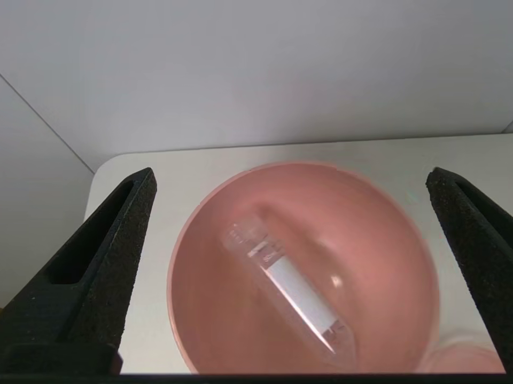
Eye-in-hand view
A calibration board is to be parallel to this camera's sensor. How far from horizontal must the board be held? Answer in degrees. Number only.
26
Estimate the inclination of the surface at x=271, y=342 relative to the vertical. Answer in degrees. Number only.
69
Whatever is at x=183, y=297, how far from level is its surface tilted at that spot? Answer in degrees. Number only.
75
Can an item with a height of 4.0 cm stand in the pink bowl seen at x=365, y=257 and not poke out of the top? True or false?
True.
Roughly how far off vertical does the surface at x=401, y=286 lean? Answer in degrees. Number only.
19
